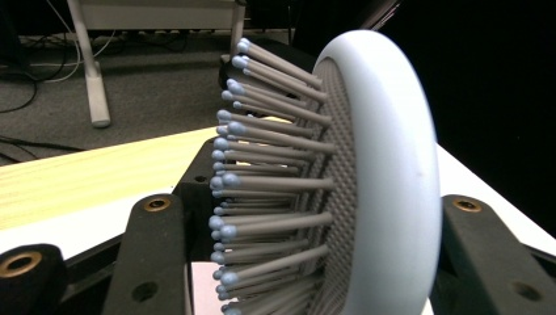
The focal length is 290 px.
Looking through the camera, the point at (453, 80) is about 0.731 m away.
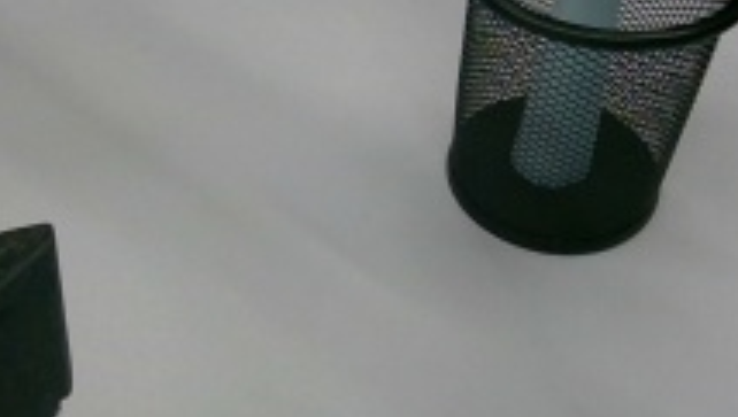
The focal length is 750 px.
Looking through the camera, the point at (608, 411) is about 0.235 m away.
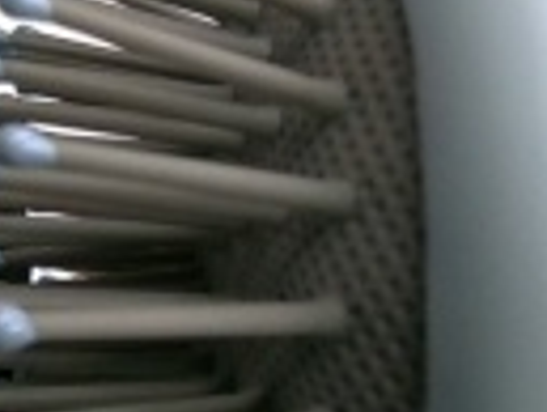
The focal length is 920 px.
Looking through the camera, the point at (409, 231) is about 0.067 m away.
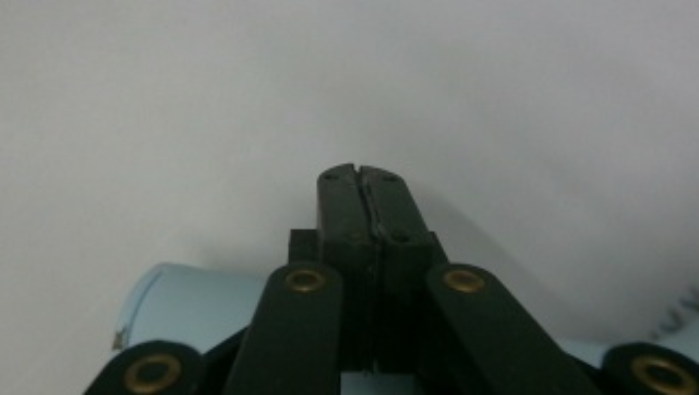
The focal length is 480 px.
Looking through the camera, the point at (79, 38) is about 0.142 m away.
